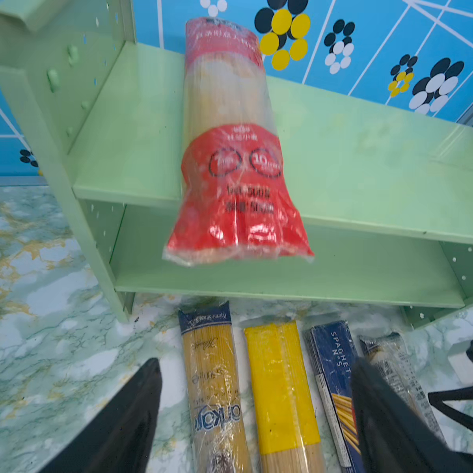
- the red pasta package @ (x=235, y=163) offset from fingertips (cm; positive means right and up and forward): -0.9, 4.8, 8.6
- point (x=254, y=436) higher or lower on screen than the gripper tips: lower
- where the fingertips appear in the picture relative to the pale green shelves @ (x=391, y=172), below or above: below
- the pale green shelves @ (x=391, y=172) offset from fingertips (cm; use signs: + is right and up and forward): 14.3, 0.9, 20.0
